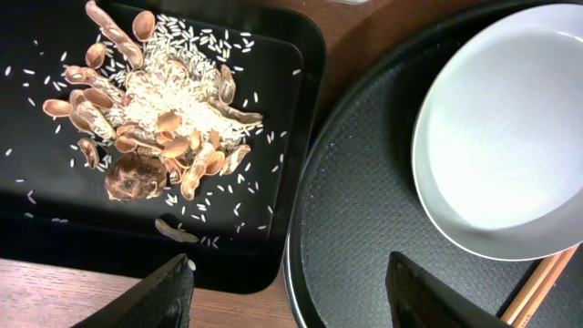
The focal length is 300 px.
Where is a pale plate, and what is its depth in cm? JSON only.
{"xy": [510, 137], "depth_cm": 23.2}
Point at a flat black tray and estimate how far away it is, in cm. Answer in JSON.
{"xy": [55, 227], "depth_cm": 22.4}
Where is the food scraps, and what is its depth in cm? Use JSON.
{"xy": [156, 118], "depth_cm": 20.5}
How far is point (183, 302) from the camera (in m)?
0.09
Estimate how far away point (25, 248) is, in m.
0.20
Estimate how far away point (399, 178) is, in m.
0.23
